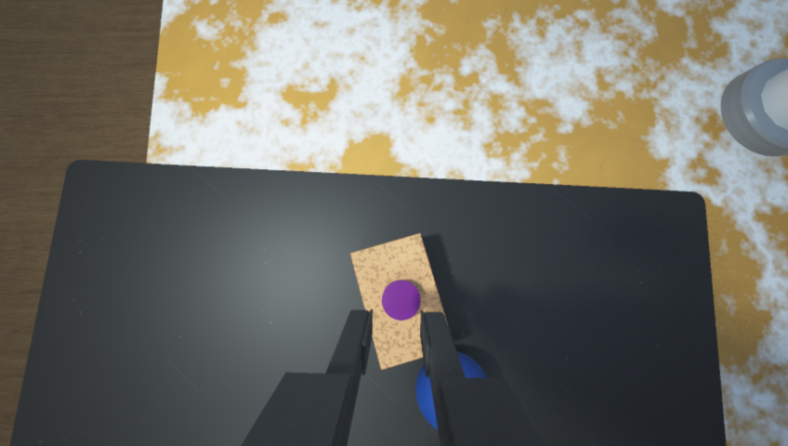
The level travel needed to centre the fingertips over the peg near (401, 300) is 0.4cm.
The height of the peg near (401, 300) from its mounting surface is 1.0cm.
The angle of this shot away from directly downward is 8°.
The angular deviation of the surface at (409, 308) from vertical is 90°.
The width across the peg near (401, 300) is 2.8cm.
